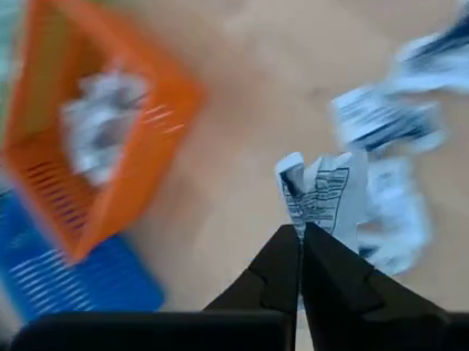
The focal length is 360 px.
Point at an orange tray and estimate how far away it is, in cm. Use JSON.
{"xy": [80, 37], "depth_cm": 23.7}
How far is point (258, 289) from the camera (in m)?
0.064
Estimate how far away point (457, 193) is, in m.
0.165
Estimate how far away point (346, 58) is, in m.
0.180
